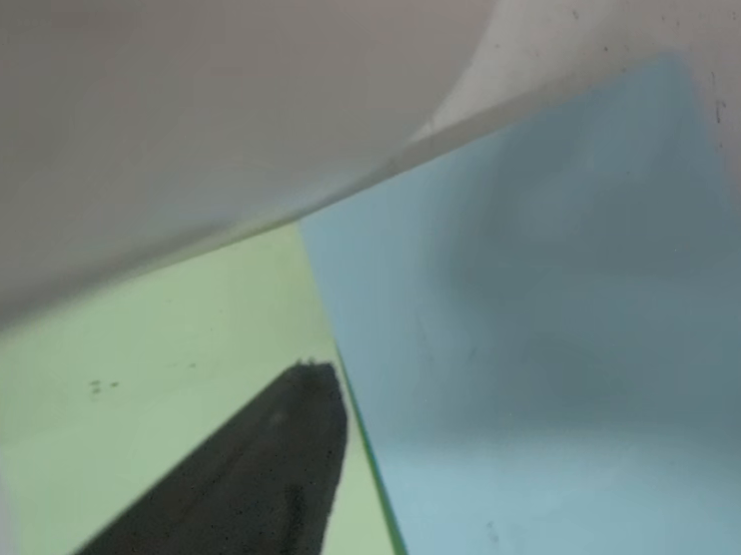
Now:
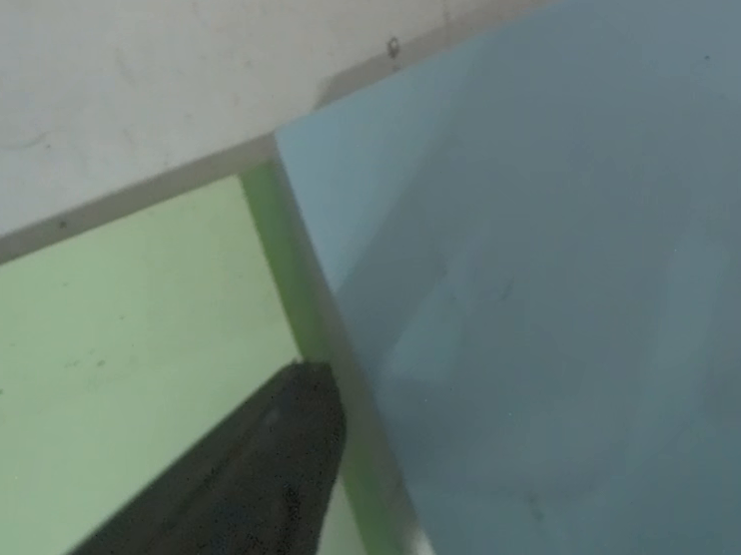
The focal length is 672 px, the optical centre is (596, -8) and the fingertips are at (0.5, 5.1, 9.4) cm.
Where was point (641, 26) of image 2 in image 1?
[579, 141]
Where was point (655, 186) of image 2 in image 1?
[589, 267]
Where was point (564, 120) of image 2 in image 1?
[522, 210]
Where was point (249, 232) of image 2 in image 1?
[305, 268]
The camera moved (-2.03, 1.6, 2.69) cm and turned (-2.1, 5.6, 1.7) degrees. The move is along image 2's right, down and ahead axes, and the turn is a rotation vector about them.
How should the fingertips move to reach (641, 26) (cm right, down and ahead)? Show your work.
Match in image 1: (579, 141)
Lens distortion: small
With the camera's turn undone = (579, 141) rotated by (2.1, -5.6, -1.7) degrees = (517, 118)
Disparity in x = 517 - 641 = -124 px
Pixels from centre = 517 - 596 = -79 px
Depth = (focal length × move right - pixels from centre × move ahead) / disparity = (672 × (-2.03) - (-79) × 2.69) / (-124) = (-1364.16 - (-212.51)) / (-124) = -1151.65 / (-124) = 9.3 cm
Right of the camera = (x - centre x) × depth / focal length = (641 - 596) × 9.3 / 672 = 0.6 cm
Down from the camera = (y - centre y) × depth / focal length = (26 - (-8)) × 9.3 / 672 = 0.5 cm
From the fingertips = (right, down, depth) - fingertips = (0.6, 0.5, 9.3) - (0.5, 5.1, 9.4) = (0.1, -4.6, -0.1) cm
If I closed now, would that point be between the fingertips? no
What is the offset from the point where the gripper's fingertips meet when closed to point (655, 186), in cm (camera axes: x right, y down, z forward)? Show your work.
Match in image 1: (589, 267)
Lens distortion: small
With the camera's turn undone = (589, 267) rotated by (2.1, -5.6, -1.7) degrees = (531, 241)
Disparity in x = 531 - 655 = -124 px
Pixels from centre = 531 - 596 = -65 px
Depth = (focal length × move right - pixels from centre × move ahead) / disparity = (672 × (-2.03) - (-65) × 2.69) / (-124) = (-1364.16 - (-174.85)) / (-124) = -1189.31 / (-124) = 9.6 cm
Right of the camera ≈ 0.8 cm
Down from the camera ≈ 2.6 cm
From the fingertips = (right, down, depth) - fingertips = (0.8, 2.6, 9.6) - (0.5, 5.1, 9.4) = (0.3, -2.5, 0.2) cm
If I closed now, would that point be between the fingertips? no
